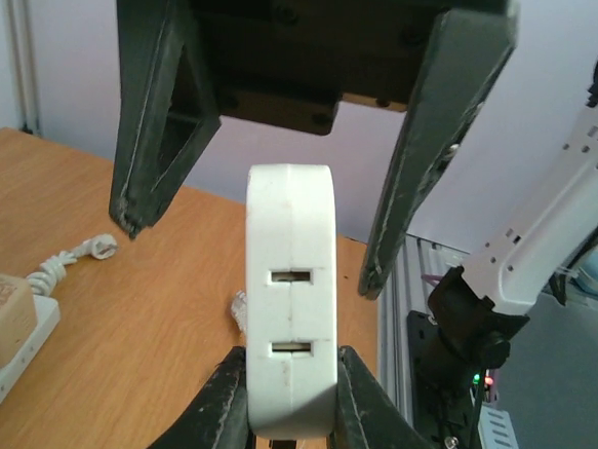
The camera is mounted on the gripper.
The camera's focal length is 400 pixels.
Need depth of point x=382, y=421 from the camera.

Roughly 6.1 cm.

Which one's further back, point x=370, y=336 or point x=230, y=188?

I think point x=230, y=188.

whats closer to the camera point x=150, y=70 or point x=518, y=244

Going with point x=150, y=70.

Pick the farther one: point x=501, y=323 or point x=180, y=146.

Point x=501, y=323.

